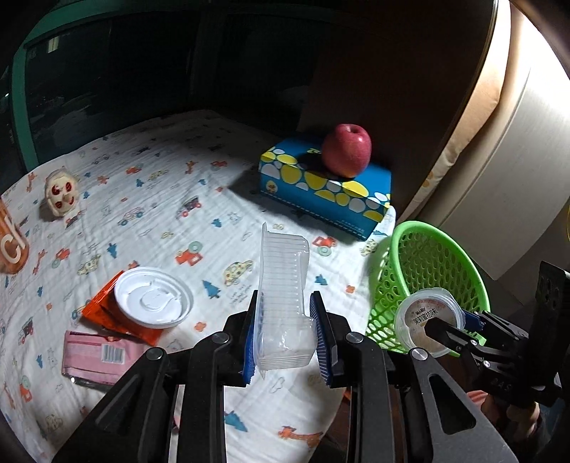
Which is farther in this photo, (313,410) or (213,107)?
(213,107)

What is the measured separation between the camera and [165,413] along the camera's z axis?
0.046 m

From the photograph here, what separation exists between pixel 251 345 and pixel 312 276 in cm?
23.0

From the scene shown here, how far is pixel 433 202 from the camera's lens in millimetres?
747

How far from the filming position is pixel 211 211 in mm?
353

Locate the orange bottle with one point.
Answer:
(13, 246)

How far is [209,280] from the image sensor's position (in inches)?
10.74

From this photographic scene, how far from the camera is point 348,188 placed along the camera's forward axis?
318 mm

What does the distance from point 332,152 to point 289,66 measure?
40.5 cm

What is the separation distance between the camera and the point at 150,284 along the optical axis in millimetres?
234

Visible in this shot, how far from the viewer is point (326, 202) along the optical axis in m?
0.353

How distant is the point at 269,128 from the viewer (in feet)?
2.038

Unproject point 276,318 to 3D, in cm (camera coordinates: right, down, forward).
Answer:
(-0.3, 3.3, 9.1)

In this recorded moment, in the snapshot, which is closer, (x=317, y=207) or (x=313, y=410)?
(x=313, y=410)

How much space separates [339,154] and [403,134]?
0.600ft

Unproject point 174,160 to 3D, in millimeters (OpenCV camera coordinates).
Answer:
(-249, -186, 430)

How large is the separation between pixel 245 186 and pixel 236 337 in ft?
1.212

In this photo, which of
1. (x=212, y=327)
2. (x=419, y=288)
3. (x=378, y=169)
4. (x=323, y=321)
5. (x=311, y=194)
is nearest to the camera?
(x=323, y=321)
